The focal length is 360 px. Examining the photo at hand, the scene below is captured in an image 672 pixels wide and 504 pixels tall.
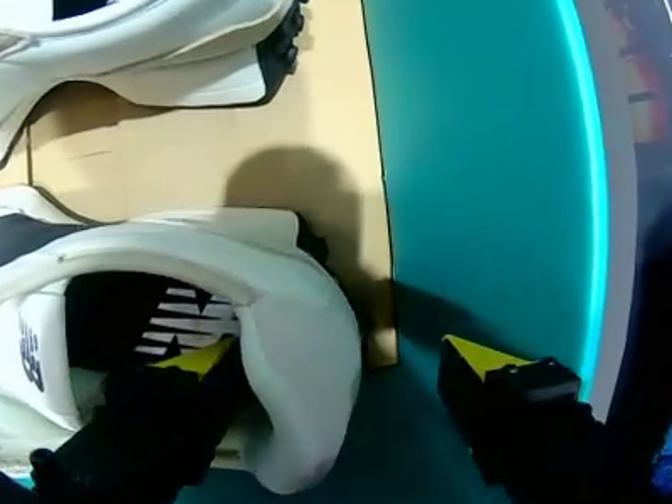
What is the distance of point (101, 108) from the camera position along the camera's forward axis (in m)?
0.153

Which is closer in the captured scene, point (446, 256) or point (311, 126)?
point (446, 256)

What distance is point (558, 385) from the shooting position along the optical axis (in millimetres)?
67

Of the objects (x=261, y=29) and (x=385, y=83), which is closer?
(x=261, y=29)

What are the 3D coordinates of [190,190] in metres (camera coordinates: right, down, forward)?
(-0.076, -0.031, 0.172)

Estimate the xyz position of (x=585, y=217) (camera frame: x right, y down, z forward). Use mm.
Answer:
(58, -6, 68)

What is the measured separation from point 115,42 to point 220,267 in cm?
7.9

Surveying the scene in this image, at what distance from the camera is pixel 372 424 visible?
0.162m

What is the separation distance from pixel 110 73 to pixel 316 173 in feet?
0.376

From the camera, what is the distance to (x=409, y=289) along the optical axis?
0.183m

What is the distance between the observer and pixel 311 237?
0.187m

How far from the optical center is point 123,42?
83 mm

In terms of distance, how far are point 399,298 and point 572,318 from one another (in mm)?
126

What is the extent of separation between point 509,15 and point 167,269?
11.6cm

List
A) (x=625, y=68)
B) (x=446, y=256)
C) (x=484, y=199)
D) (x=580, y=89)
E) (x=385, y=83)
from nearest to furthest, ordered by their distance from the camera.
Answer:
(x=580, y=89), (x=484, y=199), (x=446, y=256), (x=385, y=83), (x=625, y=68)

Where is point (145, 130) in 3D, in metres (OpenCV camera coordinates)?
(-0.102, -0.062, 0.161)

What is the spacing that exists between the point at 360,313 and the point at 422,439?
83 millimetres

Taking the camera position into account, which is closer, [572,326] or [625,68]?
[572,326]

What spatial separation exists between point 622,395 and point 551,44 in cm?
47.5

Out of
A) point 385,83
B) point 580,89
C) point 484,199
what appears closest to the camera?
point 580,89

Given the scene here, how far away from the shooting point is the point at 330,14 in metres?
0.171

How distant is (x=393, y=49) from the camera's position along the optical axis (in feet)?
0.489

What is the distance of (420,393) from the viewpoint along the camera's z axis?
17.5 centimetres
